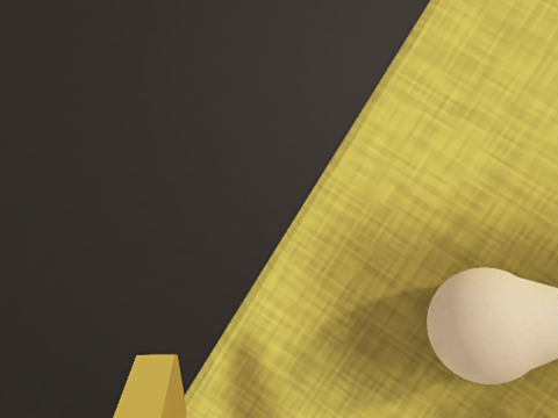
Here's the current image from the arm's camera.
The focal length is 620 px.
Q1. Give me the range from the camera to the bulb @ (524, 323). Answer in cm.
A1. 10.7

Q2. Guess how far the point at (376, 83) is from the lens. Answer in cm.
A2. 103.5

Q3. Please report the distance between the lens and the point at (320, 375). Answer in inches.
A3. 5.4

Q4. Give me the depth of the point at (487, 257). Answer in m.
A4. 0.127

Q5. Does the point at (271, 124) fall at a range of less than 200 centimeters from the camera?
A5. Yes.

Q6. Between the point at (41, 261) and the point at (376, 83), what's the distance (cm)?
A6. 73.4

